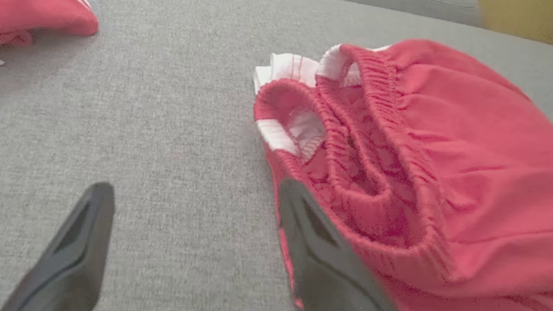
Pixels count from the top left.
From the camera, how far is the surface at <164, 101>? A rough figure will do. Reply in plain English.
The surface at <164, 101> has a depth from the camera of 211 mm.
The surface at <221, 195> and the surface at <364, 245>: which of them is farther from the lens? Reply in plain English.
Looking at the surface at <221, 195> and the surface at <364, 245>, the one further back is the surface at <221, 195>.
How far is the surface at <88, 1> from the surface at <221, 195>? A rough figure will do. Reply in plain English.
From the surface at <88, 1> to the surface at <221, 195> it is 179 mm.
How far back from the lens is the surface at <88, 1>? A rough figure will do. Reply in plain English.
Looking through the camera, the surface at <88, 1> is about 263 mm away.
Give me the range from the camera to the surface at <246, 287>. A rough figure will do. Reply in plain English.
The surface at <246, 287> has a depth from the camera of 158 mm.
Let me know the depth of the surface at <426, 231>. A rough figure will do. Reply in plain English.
The distance from the camera to the surface at <426, 231> is 139 mm.
